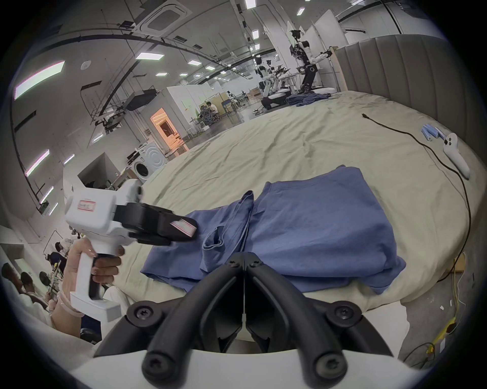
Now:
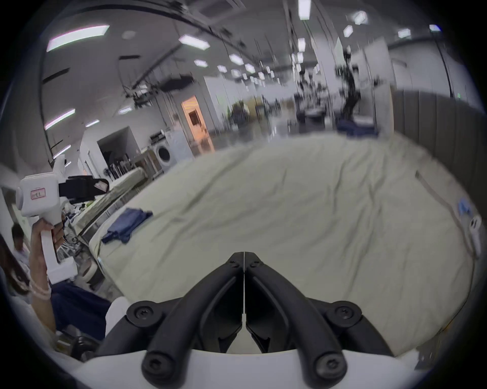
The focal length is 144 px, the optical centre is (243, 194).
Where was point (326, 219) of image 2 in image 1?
[253, 175]
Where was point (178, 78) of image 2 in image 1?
[141, 94]
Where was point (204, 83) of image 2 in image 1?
[168, 93]
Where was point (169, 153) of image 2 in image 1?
[146, 167]
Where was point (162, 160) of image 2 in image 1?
[141, 176]
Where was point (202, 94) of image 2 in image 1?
[168, 103]
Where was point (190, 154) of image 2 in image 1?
[164, 162]
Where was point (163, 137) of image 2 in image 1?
[138, 154]
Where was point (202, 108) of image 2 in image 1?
[171, 117]
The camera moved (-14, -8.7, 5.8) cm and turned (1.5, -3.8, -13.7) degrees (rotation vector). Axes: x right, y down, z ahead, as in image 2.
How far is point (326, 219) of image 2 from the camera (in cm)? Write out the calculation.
In image 1: (253, 175)
Lens distortion: too large to triangulate
Estimated depth ~ 30.8 cm
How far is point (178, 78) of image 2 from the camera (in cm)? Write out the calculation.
In image 1: (141, 94)
Lens distortion: too large to triangulate
Estimated depth ~ 478.7 cm
